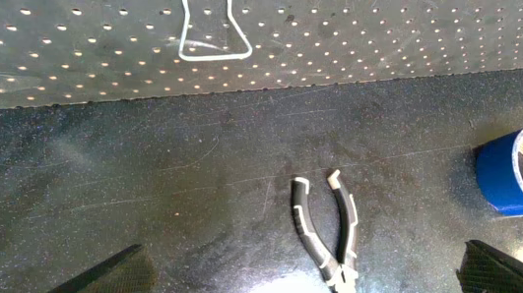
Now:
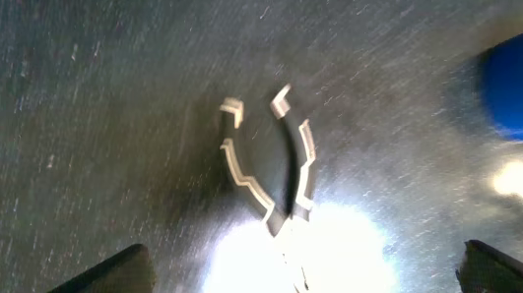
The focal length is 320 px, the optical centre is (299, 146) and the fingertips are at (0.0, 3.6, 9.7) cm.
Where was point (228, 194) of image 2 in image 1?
[296, 244]
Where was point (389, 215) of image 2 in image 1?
[414, 269]
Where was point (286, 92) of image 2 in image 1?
[339, 170]
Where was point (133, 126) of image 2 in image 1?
[234, 189]
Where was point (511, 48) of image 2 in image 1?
[497, 145]
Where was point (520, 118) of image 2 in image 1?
[509, 196]
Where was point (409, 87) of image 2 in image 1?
[425, 170]
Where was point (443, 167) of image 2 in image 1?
[453, 232]
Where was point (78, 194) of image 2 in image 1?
[193, 235]
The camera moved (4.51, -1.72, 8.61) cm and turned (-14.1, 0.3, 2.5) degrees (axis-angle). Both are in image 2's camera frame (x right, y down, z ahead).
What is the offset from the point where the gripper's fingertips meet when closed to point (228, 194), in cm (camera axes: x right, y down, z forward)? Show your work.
Same point in image 1: (296, 244)
Lens distortion: small
With the camera's turn undone = (296, 244) rotated by (14.1, -0.3, -2.5) degrees = (297, 162)
Shift in x = 297 − 228 = 69 px
Pixels from centre = 297 − 299 = -2 px
Depth = (focal length × move right − pixels from centre × move ahead) ÷ shift = (320 × 4.51 − (-2) × 8.61) ÷ 69 = (1443.2 − (-17.22)) ÷ 69 = 1460.42 ÷ 69 = 21.2 cm
Right of the camera = (x − centre x) × depth ÷ focal length = (228 − 299) × 21.2 ÷ 320 = -4.7 cm
Down from the camera = (y − centre y) × depth ÷ focal length = (194 − 146) × 21.2 ÷ 320 = 3.2 cm
From the fingertips = (right, down, depth) − fingertips = (-4.7, 3.2, 21.2) − (0.0, 3.6, 9.7) = (-4.7, -0.4, 11.5) cm
Between the fingers? no
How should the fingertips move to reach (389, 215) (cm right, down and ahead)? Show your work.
Same point in image 1: (414, 269)
Lens distortion: small
With the camera's turn undone = (414, 269) rotated by (14.1, -0.3, -2.5) degrees = (409, 180)
Shift in y = 180 − 215 = -35 px
Pixels from centre = 180 − 146 = 34 px
Depth = (focal length × move down − pixels from centre × move ahead) ÷ shift = (320 × (-1.72) − 34 × 8.61) ÷ (-35) = (-550.4 − 292.74) ÷ (-35) = -843.14 ÷ (-35) = 24.1 cm
Right of the camera = (x − centre x) × depth ÷ focal length = (389 − 299) × 24.1 ÷ 320 = 6.8 cm
Down from the camera = (y − centre y) × depth ÷ focal length = (215 − 146) × 24.1 ÷ 320 = 5.2 cm
From the fingertips = (right, down, depth) − fingertips = (6.8, 5.2, 24.1) − (0.0, 3.6, 9.7) = (6.8, 1.6, 14.4) cm
Between the fingers? no
